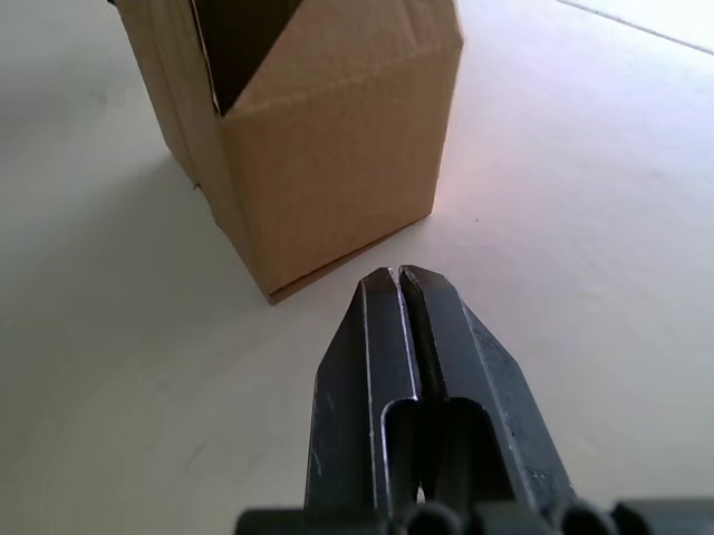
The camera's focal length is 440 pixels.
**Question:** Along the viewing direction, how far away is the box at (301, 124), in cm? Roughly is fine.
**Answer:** 11 cm.

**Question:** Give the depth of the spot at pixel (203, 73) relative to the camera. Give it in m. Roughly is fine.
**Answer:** 0.09 m.

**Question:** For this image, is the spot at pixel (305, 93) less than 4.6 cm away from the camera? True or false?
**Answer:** False.

